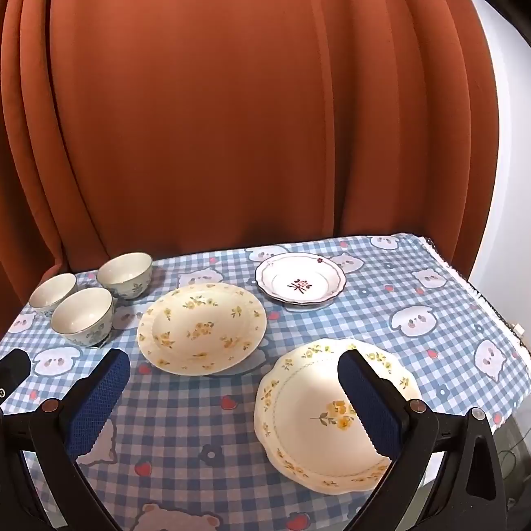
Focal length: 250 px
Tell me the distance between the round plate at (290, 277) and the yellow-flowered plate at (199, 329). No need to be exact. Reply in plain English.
I'd say 22 cm.
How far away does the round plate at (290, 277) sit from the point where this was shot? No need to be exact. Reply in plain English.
The round plate at (290, 277) sits about 51 cm away.
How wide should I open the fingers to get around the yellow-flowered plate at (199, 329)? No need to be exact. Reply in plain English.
Something like 20 cm.
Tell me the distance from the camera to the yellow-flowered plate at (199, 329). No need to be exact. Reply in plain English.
That's 41 cm.
